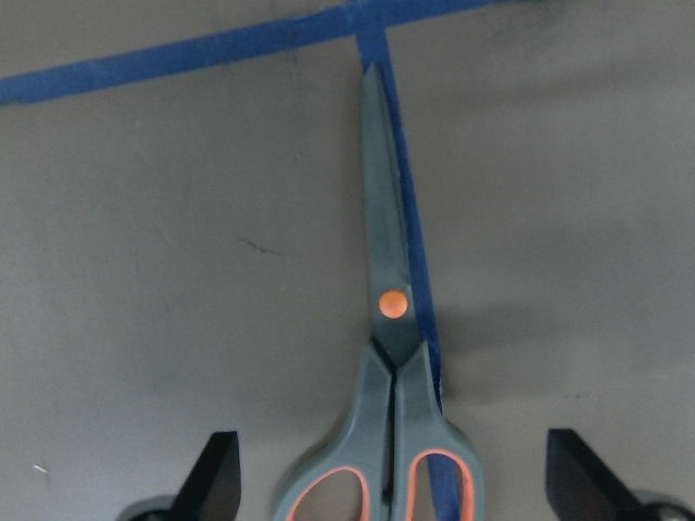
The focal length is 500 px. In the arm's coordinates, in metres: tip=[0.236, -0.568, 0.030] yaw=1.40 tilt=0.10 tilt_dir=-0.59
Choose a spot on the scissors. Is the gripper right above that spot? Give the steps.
Scissors: pixel (396, 357)
Going straight down, the gripper lands at: (386, 404)
Error right in the picture ≈ 0.003 m
Error up in the picture ≈ 0.018 m
Picture right, in the arm's axes = (cos(yaw), sin(yaw)) = (cos(1.40), sin(1.40)) = (0.170, 0.985)
Picture up, in the arm's axes = (-sin(yaw), cos(yaw)) = (-0.985, 0.170)
Move = error right · picture right + error up · picture up = 0.003 · (0.170, 0.985) + 0.018 · (-0.985, 0.170) = (-0.017, 0.006) m
Target = tip + move = (0.236, -0.568) + (-0.017, 0.006) = (0.219, -0.562) m
Distance to move = √((-0.017)² + 0.006²) = 0.018 m
Lined up (within 0.02 m)? 0.018 < 0.02, so yes
